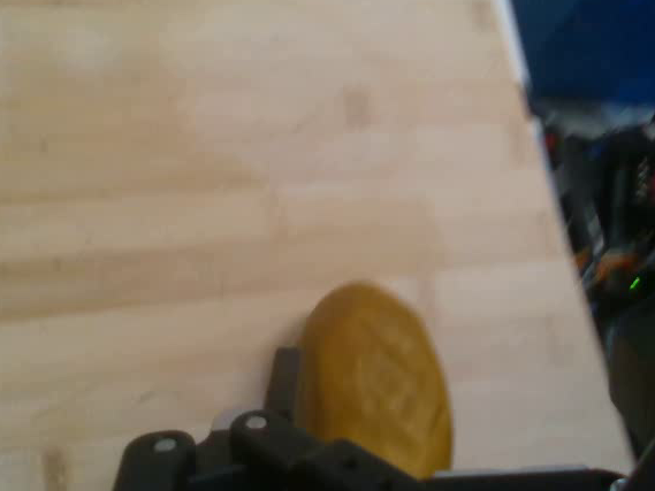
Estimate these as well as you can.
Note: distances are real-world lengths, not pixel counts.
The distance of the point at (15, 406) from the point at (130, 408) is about 37 mm.
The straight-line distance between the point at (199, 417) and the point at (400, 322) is 80 mm.
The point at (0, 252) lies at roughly 250 mm from the camera.
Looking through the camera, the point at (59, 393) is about 239 mm away.
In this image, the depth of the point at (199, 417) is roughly 244 mm.
